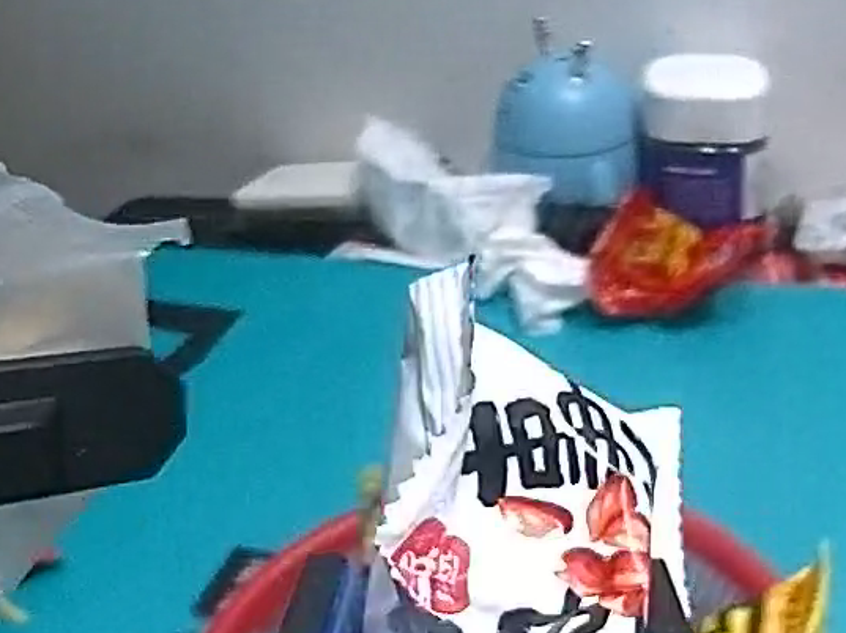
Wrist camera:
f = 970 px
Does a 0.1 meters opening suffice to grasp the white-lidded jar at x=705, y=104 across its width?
yes
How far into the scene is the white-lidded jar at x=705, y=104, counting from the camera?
Estimated at 48.5 centimeters.
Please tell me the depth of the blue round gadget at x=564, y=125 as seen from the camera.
About 50.9 centimeters.
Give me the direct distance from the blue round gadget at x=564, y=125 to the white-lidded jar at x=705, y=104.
Looks like 7.6 centimeters.
